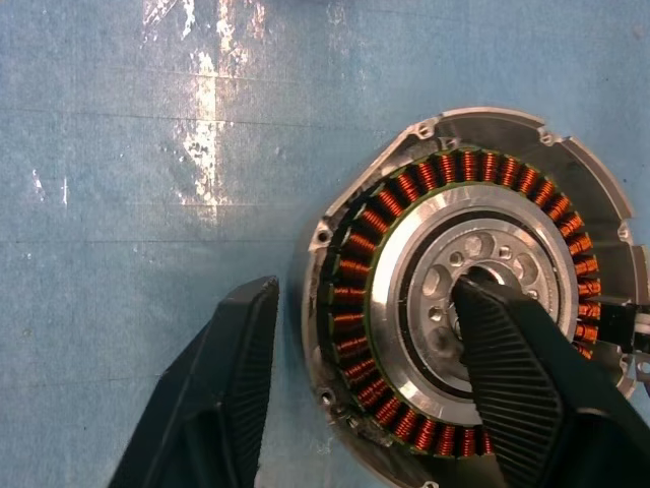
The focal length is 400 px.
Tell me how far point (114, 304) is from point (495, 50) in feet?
0.49

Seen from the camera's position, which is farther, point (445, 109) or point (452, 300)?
point (445, 109)

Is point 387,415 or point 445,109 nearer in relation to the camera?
point 387,415

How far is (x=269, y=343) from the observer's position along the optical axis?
9.1 cm

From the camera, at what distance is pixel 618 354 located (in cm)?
11.1

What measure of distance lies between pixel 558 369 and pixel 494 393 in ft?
0.06

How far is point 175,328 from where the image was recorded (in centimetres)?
11.0

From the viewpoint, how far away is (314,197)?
121 mm

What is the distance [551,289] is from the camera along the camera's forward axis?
0.362ft

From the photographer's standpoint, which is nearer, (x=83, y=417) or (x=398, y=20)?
(x=83, y=417)

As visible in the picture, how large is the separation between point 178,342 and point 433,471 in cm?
7.5

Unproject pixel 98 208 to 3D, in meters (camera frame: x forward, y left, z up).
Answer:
(0.105, 0.059, 0.009)

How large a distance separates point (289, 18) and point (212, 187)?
0.188 feet

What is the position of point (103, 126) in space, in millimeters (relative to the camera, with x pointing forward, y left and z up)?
(106, 58, 31)

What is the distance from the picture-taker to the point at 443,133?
0.11 metres

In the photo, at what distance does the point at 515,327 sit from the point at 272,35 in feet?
0.34

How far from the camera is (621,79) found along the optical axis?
158mm

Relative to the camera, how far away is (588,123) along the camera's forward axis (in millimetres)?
153

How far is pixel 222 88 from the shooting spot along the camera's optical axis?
11.5 cm

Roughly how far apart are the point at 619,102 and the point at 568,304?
0.10 m

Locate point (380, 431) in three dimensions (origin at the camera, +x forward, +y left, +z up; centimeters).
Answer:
(9.9, -1.5, -4.7)
